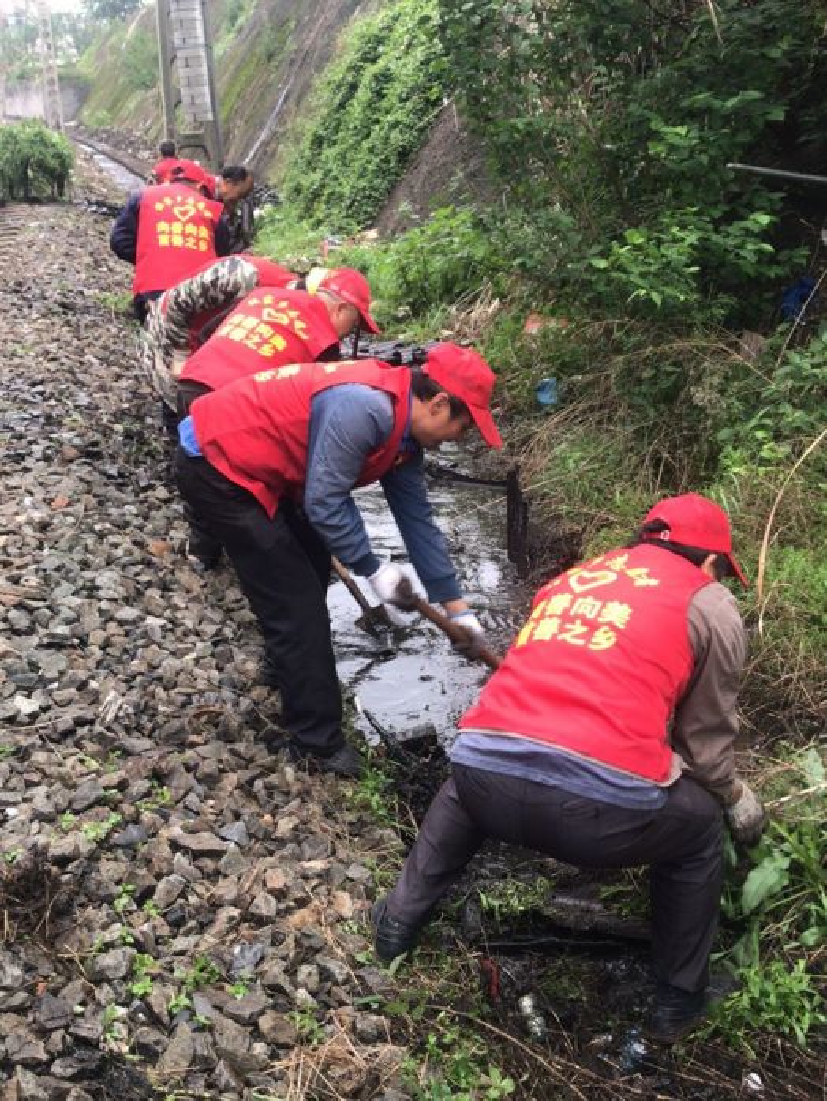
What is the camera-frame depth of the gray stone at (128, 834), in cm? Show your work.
Edge pixels: (116, 846), (145, 827)
Physical size parallel to the image plane: about 10.6 cm
Apparent size = sqrt((145 - 116)^2 + (846 - 827)^2) = 35 px
Focal length: about 970 px
Depth = focal length * physical size / apparent size = 970 * 10.6 / 35 = 293.8 cm
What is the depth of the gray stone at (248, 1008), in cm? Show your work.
Edge pixels: (258, 992), (235, 1021)
Physical size parallel to the image plane: about 9.7 cm
Apparent size = sqrt((258 - 235)^2 + (1021 - 992)^2) = 37 px
Depth = focal length * physical size / apparent size = 970 * 9.7 / 37 = 254.3 cm
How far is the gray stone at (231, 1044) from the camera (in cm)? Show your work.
Edge pixels: (231, 1019), (231, 1064)
Physical size parallel to the image plane: about 11.2 cm
Apparent size = 1064 - 1019 = 45 px
Depth = focal length * physical size / apparent size = 970 * 11.2 / 45 = 241.4 cm
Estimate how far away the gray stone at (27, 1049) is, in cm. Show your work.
Edge pixels: (0, 1055), (48, 1055)
Physical size parallel to the image plane: about 11.1 cm
Apparent size = 48 - 0 = 48 px
Depth = focal length * physical size / apparent size = 970 * 11.1 / 48 = 224.3 cm
